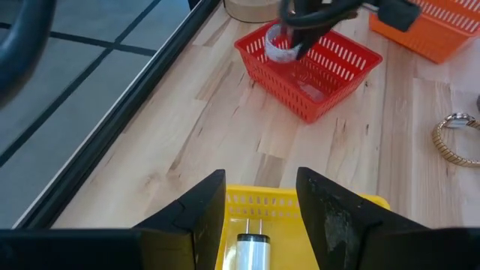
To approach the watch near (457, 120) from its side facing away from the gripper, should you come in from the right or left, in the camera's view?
Right
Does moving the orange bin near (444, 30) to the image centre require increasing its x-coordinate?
No
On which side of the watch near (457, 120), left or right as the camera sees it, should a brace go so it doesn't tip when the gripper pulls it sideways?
Left
